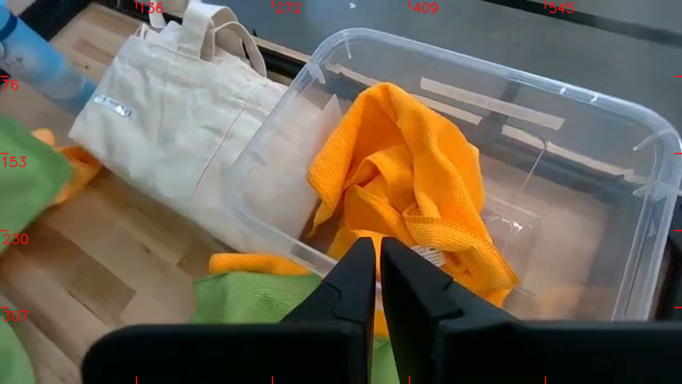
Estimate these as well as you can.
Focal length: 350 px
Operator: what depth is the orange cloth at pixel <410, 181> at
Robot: Approx. 28.0 centimeters
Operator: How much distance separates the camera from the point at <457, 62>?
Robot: Approx. 26.1 centimeters
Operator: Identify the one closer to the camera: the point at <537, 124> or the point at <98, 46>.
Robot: The point at <537, 124>
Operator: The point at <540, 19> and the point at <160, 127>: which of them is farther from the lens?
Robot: The point at <540, 19>
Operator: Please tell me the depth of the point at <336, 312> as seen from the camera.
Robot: Approx. 6.1 centimeters
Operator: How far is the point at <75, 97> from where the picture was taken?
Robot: Approx. 48.1 centimeters
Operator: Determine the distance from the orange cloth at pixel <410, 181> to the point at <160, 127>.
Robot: Approx. 31.9 centimeters
